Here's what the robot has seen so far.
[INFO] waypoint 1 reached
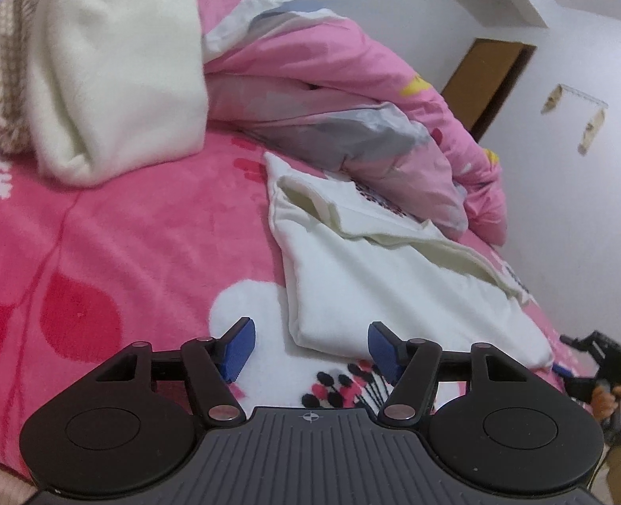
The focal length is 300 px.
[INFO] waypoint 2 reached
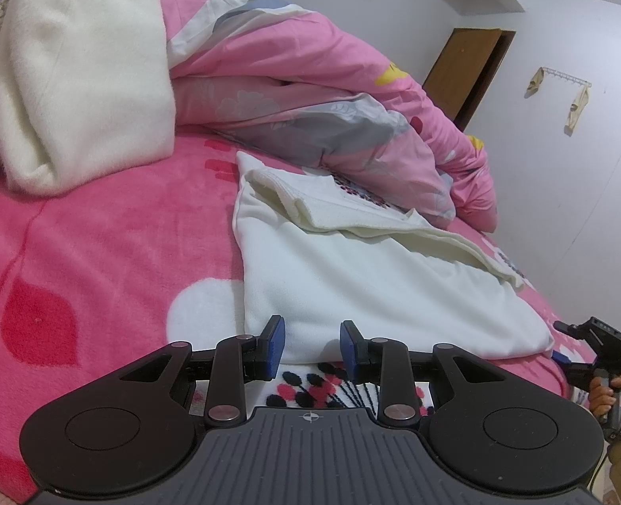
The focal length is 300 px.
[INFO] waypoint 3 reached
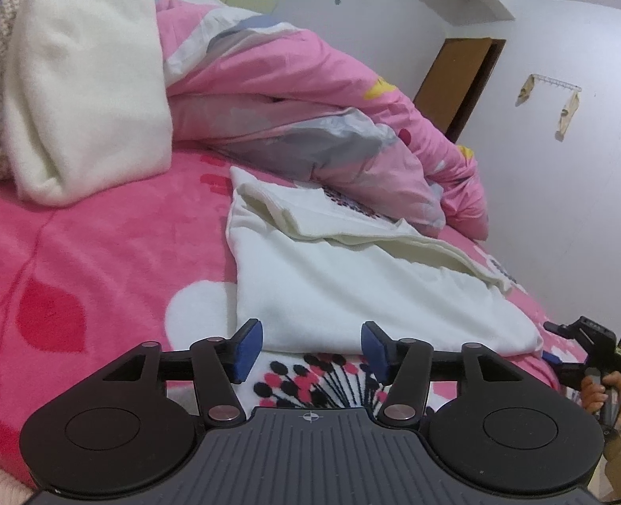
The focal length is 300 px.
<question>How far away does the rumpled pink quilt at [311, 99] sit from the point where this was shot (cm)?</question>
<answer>47.9</answer>
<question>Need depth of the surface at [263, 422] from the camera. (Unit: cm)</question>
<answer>5.8</answer>
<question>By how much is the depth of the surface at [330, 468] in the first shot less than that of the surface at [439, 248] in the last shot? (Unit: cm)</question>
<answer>29.9</answer>
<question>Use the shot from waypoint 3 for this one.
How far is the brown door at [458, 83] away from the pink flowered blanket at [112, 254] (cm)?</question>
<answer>271.8</answer>
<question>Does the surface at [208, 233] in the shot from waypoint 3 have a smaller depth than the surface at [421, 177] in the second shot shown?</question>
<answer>Yes.</answer>
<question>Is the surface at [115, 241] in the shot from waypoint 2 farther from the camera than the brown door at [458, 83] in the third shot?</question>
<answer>No.</answer>
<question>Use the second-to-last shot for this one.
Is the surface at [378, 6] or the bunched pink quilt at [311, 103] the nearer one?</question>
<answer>bunched pink quilt at [311, 103]</answer>
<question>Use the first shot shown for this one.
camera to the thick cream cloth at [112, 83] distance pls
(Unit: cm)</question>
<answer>16.6</answer>
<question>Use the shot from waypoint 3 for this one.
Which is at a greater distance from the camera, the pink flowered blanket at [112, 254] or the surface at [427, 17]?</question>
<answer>surface at [427, 17]</answer>
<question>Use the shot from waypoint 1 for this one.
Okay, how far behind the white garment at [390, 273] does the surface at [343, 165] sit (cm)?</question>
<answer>32.0</answer>
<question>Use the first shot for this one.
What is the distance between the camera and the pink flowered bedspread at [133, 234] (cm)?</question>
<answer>16.0</answer>
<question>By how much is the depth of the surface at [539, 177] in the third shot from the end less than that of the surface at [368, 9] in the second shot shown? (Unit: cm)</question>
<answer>57.5</answer>
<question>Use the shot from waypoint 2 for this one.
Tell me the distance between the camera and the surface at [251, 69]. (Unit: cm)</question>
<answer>37.5</answer>
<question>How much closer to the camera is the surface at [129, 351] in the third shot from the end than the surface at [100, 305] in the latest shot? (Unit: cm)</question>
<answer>4.9</answer>
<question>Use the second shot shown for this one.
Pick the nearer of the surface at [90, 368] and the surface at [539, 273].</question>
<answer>surface at [90, 368]</answer>
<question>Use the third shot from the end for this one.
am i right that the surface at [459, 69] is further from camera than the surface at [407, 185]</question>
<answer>Yes.</answer>
